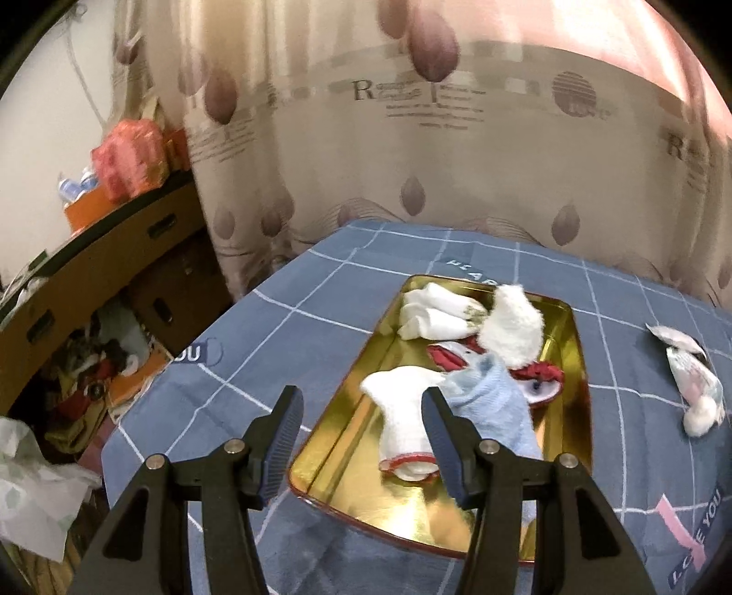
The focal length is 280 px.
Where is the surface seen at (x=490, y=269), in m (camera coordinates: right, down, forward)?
(0.182, -0.065, 0.364)

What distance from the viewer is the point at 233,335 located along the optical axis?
304 millimetres

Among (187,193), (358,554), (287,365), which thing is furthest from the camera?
(187,193)

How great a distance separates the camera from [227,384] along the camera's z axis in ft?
0.829

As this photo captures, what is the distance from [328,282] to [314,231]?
25.7 cm

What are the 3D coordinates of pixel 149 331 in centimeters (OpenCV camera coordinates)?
(-68.0, 4.9, 71.8)

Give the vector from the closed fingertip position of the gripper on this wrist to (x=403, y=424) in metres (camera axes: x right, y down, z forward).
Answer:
(0.026, 0.031, 0.029)

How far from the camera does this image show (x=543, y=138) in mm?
295

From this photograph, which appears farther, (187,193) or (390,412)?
(187,193)

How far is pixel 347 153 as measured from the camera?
464 millimetres

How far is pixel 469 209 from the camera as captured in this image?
439 mm

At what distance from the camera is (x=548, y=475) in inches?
2.42

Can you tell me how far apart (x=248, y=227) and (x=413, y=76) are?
1.584 ft

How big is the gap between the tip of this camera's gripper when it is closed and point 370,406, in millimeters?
94

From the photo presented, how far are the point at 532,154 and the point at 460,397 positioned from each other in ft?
1.333

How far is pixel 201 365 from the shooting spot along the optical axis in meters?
0.271

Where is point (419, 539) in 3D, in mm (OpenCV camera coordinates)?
(37, 141, 133)

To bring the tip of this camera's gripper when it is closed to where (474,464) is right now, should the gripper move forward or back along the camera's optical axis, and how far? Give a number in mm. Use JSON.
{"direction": "back", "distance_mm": 62}

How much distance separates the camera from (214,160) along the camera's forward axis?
17.80 inches

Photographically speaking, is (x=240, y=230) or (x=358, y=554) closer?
(x=358, y=554)

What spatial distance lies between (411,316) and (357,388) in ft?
0.284

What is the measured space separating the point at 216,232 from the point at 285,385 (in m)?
0.461

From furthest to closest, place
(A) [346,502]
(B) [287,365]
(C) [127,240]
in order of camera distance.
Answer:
(C) [127,240] > (B) [287,365] > (A) [346,502]

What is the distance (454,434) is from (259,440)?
0.202 feet

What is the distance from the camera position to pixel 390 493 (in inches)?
6.33

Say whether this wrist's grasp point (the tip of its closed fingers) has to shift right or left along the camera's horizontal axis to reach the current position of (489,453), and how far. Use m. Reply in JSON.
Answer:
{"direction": "right", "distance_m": 0.038}
